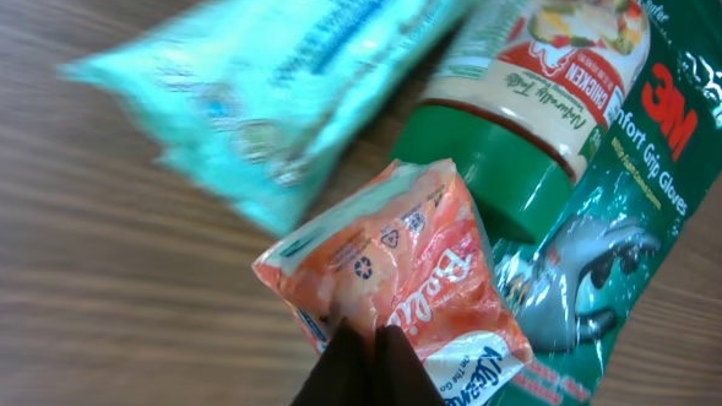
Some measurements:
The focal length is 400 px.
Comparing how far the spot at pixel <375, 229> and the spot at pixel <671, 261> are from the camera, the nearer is the spot at pixel <375, 229>.
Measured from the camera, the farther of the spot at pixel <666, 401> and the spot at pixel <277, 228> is the spot at pixel <666, 401>.
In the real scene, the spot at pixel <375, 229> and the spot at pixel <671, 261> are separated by 279 mm, point to point.
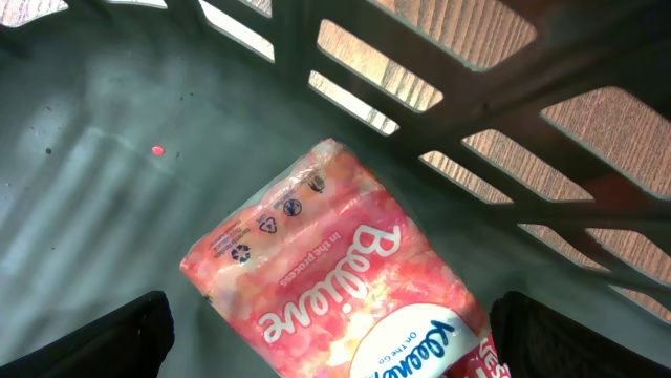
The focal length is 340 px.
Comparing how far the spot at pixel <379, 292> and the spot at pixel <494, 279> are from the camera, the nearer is the spot at pixel <379, 292>.
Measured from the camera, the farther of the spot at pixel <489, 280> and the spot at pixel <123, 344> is the spot at pixel <489, 280>.
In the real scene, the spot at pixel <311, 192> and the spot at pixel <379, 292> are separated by 33 mm, point to point.
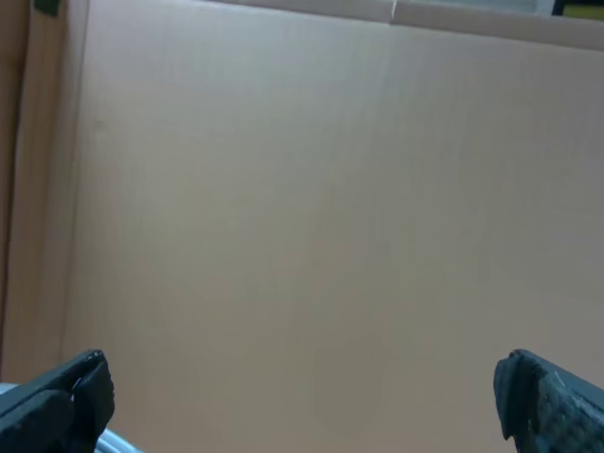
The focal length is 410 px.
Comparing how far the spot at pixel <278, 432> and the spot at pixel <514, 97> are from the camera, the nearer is the spot at pixel <514, 97>.
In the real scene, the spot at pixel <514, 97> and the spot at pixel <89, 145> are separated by 654 mm, point to point.
